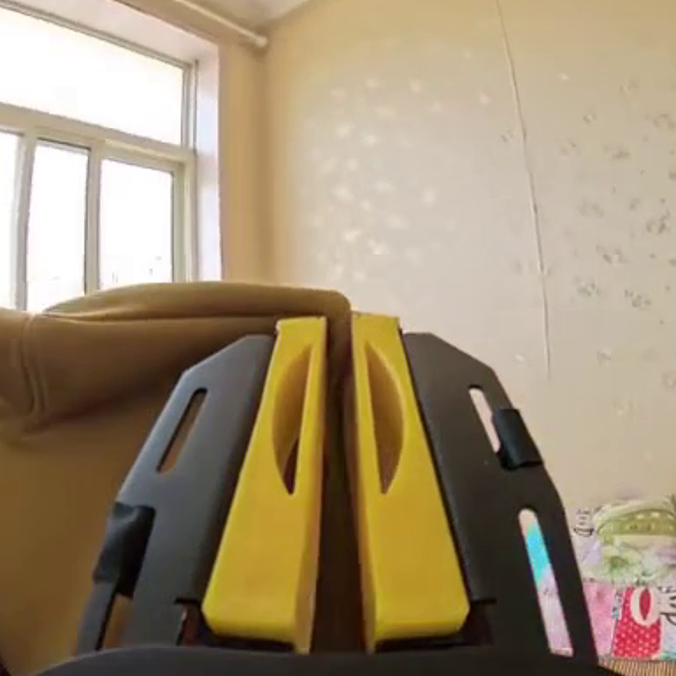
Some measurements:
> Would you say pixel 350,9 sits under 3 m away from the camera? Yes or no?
yes
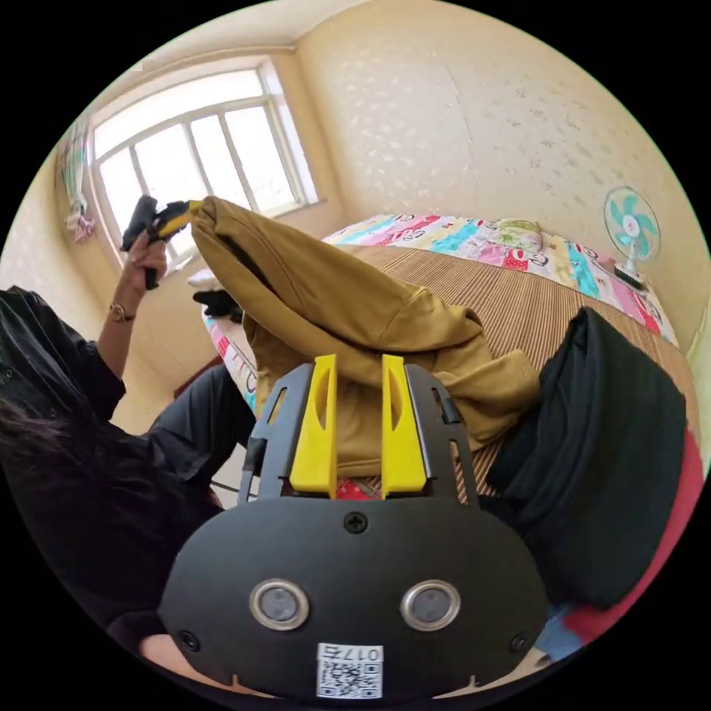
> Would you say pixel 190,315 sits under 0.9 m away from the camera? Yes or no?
no
